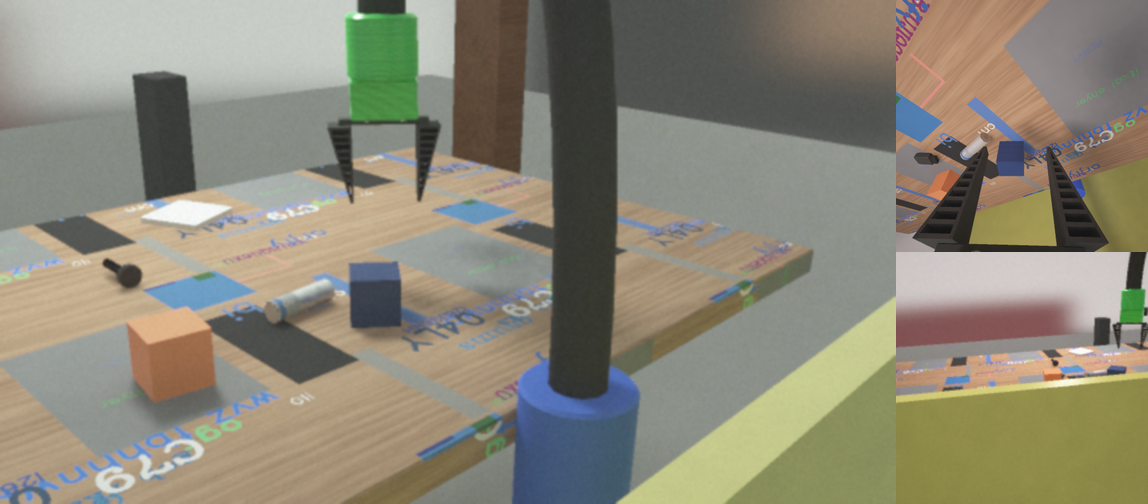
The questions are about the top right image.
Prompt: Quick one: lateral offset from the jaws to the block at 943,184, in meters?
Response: Looks like 0.167 m to the left.

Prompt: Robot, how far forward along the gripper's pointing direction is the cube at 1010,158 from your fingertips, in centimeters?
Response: Still 4.4 cm.

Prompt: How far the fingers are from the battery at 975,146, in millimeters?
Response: Around 118 mm to the battery at 975,146.

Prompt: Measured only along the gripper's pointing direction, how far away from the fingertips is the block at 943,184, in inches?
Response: Looks like 1.9 in.

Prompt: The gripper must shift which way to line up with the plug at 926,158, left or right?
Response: Confirmed: left.

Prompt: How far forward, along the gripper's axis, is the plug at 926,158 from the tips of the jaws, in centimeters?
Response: That'd be 7.0 cm.

